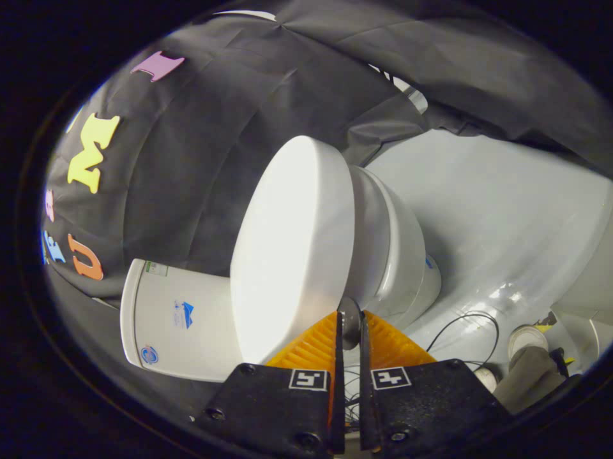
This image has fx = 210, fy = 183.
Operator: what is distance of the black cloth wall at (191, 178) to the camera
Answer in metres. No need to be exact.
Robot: It's about 0.80 m away.
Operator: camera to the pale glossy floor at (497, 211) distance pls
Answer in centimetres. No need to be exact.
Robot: It's about 39 cm away.
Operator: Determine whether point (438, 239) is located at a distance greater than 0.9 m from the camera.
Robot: No
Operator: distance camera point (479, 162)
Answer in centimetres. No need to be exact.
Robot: About 47 cm from the camera.
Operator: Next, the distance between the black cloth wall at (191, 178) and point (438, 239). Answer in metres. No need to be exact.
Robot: My estimate is 1.02 m.
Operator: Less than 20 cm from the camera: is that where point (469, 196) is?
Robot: No
